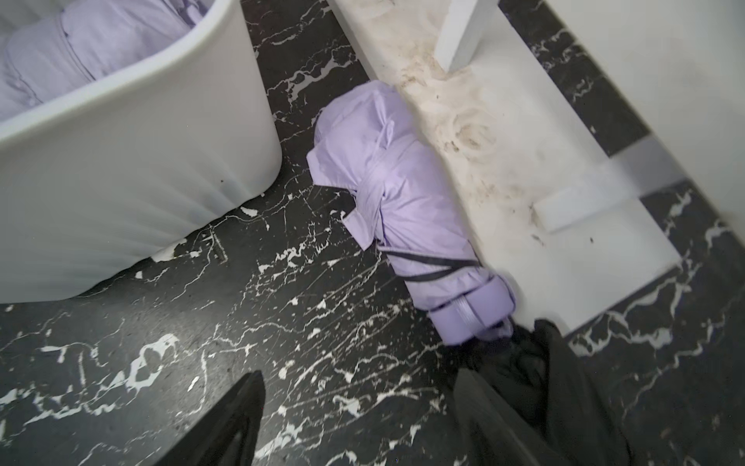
- How much further along its pointing direction must the tool tip go to reach the level of the white storage box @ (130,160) in m? Roughly is fine.
- about 0.05 metres
- How far does the camera sit from the lilac umbrella @ (368,156) in m? Roughly is fine.
- about 0.18 metres
- Looking at this wrist-camera photo, should the end effector go up or down to be pointed right at the white storage box?
- up
- how much do we shift the wrist sideways to center the fingers on the white storage box
[m] Roughly is fine.
- 0.10 metres to the left
- which direction should the robot hand go, and how much, to face the lilac umbrella @ (368,156) straight on
[m] Roughly is fine.
- 0.00 metres to the right, 0.05 metres up
